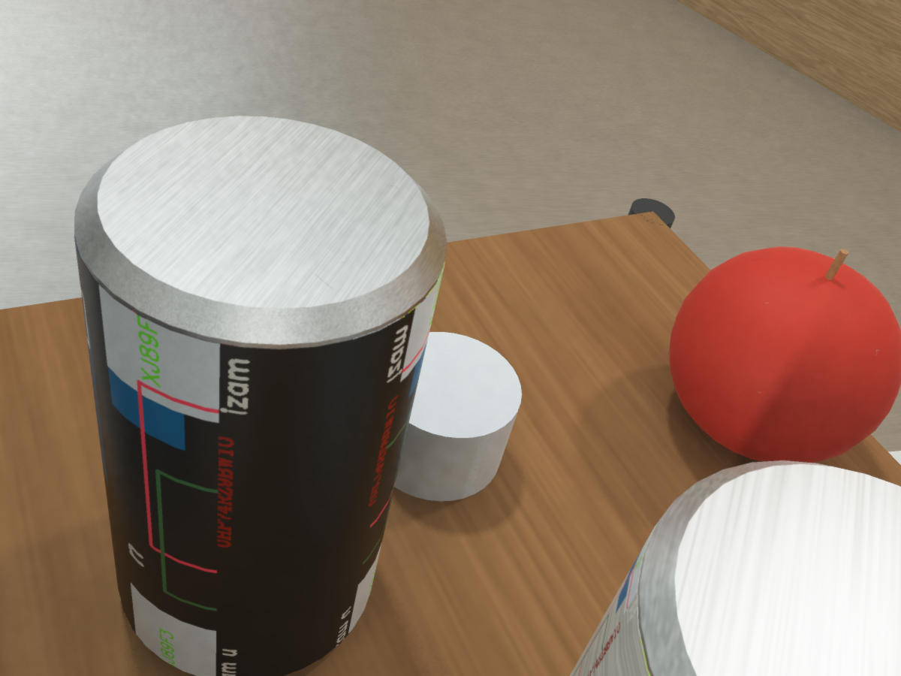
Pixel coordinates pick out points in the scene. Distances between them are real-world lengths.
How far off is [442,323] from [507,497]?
0.079 meters

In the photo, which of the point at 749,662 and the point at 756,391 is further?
the point at 756,391

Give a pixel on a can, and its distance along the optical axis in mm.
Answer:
[252, 379], 146 mm

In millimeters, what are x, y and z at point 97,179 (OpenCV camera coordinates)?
(-62, -28, 159)

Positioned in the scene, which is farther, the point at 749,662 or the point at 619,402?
the point at 619,402

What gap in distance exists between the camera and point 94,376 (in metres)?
0.167

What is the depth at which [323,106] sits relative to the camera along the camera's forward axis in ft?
8.020

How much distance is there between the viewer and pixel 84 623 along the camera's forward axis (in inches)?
8.83

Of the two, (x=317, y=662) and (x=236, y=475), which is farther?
(x=317, y=662)

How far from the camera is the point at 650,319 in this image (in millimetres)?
355

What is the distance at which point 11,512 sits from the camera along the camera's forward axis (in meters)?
0.243

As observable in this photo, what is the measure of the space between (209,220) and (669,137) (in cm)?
268.3

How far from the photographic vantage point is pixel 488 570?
257 mm

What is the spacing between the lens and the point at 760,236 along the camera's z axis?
93.04 inches

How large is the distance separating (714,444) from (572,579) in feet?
0.271

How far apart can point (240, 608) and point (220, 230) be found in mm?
87

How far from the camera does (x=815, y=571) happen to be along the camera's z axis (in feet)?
0.452

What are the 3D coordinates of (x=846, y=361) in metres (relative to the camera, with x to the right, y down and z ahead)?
(0.116, 0.007, 0.264)
